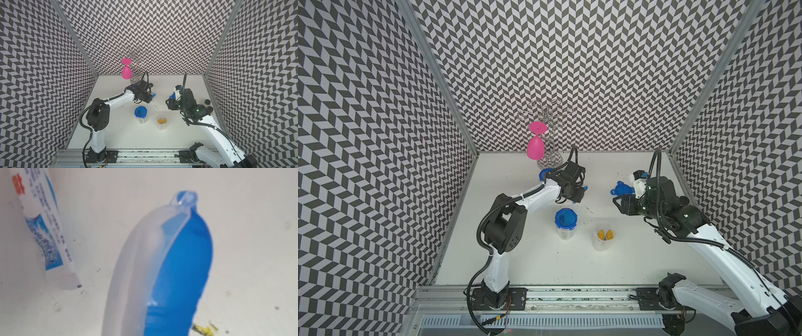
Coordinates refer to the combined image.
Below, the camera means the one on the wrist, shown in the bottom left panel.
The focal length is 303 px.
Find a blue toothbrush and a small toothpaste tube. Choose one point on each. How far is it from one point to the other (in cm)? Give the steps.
Blue toothbrush: pixel (160, 295), depth ≈ 8.6 cm
Small toothpaste tube: pixel (32, 180), depth ≈ 16.0 cm
Difference in the image plane ≈ 7.1 cm
Depth difference = 16.0 - 8.6 = 7.4 cm
Distance = √(difference in the image plane² + depth difference²) = √(7.1² + 7.4²) = 10.3 cm
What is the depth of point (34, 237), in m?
0.160
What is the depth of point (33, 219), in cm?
15.7
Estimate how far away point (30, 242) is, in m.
0.162
